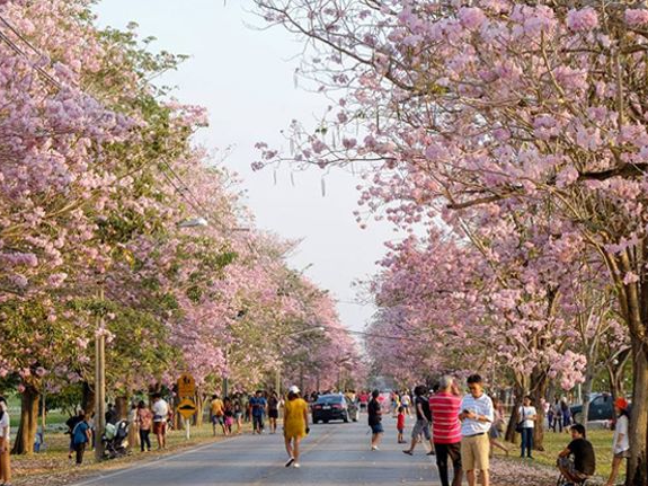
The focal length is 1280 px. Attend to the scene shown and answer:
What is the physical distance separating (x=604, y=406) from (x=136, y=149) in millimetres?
38914

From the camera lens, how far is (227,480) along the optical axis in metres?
22.1

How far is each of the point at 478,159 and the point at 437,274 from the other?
22197mm

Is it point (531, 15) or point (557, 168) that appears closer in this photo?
point (531, 15)

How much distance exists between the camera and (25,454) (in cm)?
4044

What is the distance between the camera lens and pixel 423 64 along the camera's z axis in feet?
49.9

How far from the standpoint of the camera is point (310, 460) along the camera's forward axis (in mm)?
28140

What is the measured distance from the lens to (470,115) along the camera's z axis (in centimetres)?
1580

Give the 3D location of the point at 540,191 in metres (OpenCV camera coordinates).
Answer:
(2.74, -0.66, 16.23)

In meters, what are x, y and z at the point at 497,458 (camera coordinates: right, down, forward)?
(4.37, 5.42, 32.22)

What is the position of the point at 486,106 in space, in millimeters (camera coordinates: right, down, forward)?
(1768, -1486, 13952)

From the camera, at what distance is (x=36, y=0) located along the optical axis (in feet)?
81.3

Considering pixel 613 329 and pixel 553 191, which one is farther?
pixel 613 329

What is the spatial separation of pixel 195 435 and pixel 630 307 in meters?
33.9

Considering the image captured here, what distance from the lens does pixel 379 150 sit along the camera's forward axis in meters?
16.9

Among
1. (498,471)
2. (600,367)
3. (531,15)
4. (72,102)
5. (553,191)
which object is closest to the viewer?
(531,15)

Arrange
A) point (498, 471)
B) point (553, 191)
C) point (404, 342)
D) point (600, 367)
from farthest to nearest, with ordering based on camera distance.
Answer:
point (404, 342) > point (600, 367) > point (498, 471) > point (553, 191)

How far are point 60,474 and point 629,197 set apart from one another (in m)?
15.4

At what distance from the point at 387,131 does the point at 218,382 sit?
50.2 metres

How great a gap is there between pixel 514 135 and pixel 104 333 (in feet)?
49.8

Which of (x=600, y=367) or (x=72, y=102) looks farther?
(x=600, y=367)

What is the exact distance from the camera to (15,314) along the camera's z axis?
25771 mm

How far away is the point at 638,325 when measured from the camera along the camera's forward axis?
20.8 m
